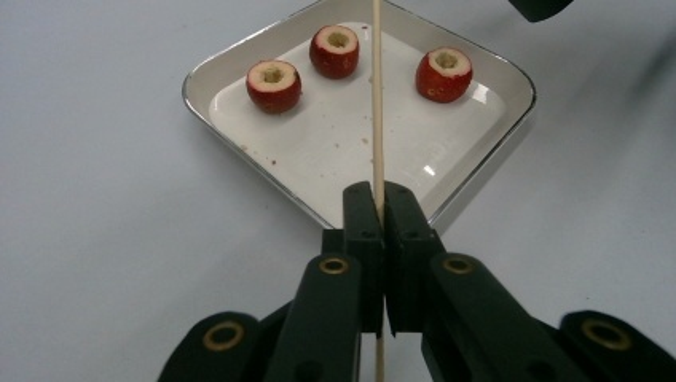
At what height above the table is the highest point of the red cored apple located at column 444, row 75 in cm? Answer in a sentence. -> It reaches 2 centimeters.
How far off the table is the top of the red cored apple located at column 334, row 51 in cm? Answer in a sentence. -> It reaches 2 centimeters.
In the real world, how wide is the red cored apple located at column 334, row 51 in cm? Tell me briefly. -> Best guess: 3 centimeters.
